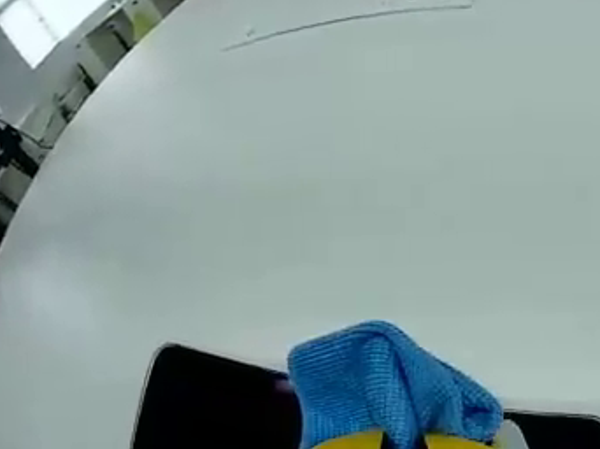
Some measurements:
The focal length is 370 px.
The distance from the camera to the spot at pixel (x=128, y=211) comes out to 287 mm.
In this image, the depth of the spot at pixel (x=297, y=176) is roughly 216 mm.
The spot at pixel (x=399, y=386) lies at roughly 103 mm from the camera.
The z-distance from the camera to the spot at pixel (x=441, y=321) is 135 mm.
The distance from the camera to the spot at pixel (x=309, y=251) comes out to 182 mm.
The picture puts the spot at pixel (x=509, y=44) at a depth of 217 mm.
